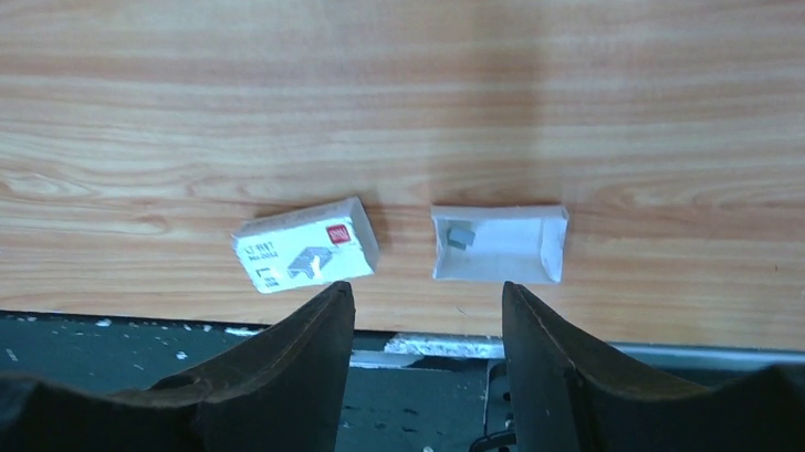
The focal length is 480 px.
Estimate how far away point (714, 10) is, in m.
0.16
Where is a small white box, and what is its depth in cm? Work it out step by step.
Location: (303, 246)
Edges: (242, 263), (373, 233)
Size in pixels = sqrt((373 - 242)**2 + (263 - 233)**2) = 134 px
Physical size ~ 5.8 cm
Depth = focal length * physical size / size in pixels = 480 * 5.8 / 134 = 20.8 cm
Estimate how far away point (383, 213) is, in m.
0.21
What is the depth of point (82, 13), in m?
0.18
